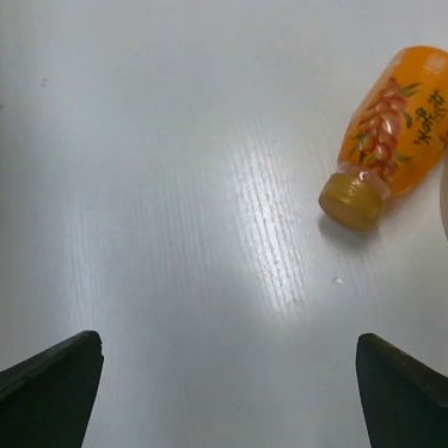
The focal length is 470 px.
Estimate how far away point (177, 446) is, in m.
0.297
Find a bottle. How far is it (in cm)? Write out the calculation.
Location: (399, 132)
Opposite edges: (355, 112), (434, 164)
Apparent size = √((434 − 355)² + (164 − 112)²) = 95 px
Physical size ≈ 6.0 cm
Distance from the camera = focal length × physical size / apparent size = 470 × 6.0 / 95 = 29.7 cm
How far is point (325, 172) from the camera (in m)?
0.340
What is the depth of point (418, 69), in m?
0.286
